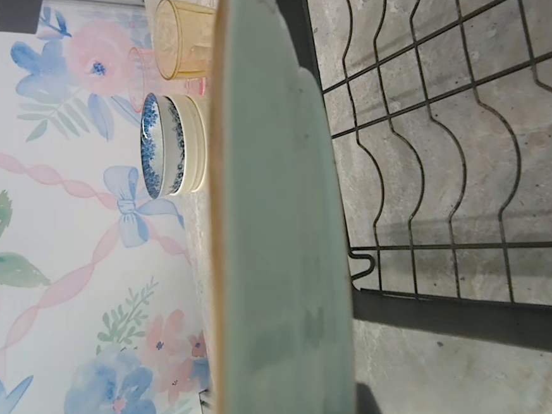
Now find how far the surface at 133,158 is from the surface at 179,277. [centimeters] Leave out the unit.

22.6

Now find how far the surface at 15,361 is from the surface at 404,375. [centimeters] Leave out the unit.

58.3

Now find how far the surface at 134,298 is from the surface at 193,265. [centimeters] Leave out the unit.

11.7

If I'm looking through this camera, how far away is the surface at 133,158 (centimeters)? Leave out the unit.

81.5

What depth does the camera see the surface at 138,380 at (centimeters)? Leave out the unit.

75.7

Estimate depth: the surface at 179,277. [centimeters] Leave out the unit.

81.9

